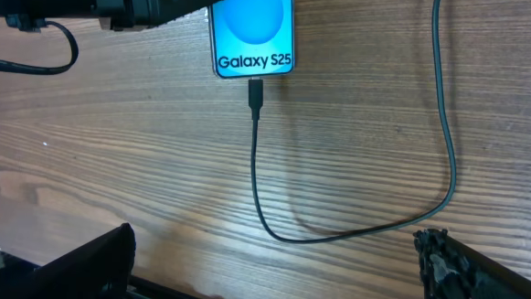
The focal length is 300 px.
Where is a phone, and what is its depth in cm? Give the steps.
Position in the image: (250, 16)
Edges: (210, 25), (293, 22)
Span in the image = √((293 − 210)² + (25 − 22)²) = 83 px
True span ≈ 6.8 cm
Depth = focal length × true span ÷ span in the image = 300 × 6.8 ÷ 83 = 24.6 cm
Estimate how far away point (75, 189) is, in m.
0.449
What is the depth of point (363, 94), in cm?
24.2
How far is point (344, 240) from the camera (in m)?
0.285
